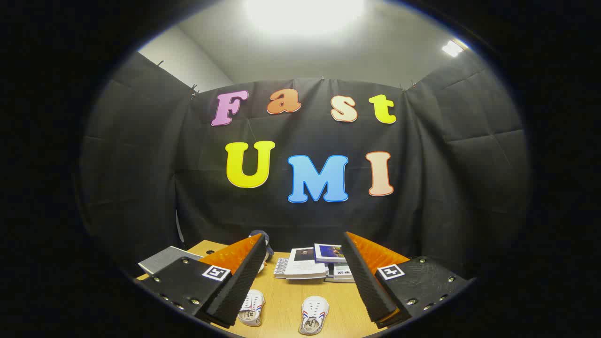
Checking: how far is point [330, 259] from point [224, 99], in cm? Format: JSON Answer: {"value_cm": 140.6}
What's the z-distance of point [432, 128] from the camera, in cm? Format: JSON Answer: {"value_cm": 66.5}
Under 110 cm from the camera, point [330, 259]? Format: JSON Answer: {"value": true}
